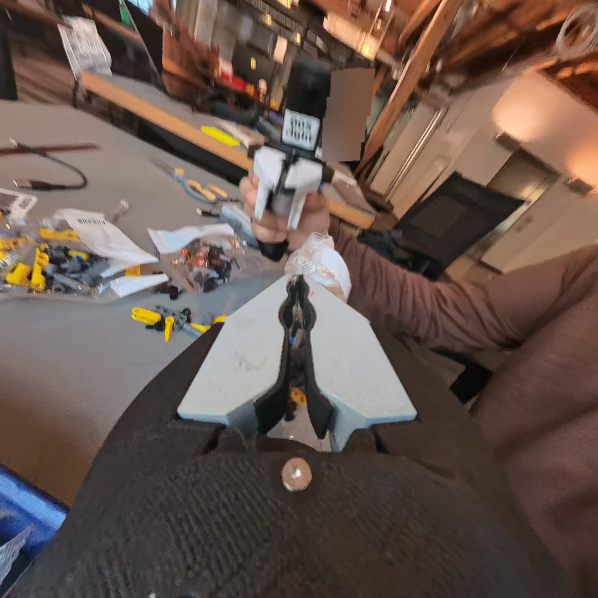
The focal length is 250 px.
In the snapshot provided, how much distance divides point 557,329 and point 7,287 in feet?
1.77

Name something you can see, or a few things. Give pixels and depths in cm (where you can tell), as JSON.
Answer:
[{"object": "grey table", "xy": [64, 356], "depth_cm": 18.1}, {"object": "cable", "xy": [48, 186]}]

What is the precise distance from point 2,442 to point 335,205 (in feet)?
2.13

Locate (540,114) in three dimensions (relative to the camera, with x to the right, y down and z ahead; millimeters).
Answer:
(4229, -3226, 4393)

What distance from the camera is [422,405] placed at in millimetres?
67

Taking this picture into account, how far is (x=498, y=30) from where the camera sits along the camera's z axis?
396.3 cm

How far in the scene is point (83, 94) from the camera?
2533mm

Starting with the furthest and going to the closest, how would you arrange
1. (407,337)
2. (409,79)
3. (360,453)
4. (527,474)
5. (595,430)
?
(409,79)
(407,337)
(527,474)
(595,430)
(360,453)

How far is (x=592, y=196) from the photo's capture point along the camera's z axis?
472.0cm

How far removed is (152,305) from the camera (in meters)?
0.25

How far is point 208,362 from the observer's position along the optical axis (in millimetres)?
79

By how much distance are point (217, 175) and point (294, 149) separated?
473 millimetres

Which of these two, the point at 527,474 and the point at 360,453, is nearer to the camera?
the point at 360,453

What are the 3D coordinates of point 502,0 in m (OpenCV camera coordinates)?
(2.993, -4.397, 3.695)

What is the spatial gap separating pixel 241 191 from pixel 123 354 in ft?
0.64

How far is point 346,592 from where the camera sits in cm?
3.7

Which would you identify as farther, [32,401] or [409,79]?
[409,79]

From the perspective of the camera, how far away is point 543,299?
0.34 m
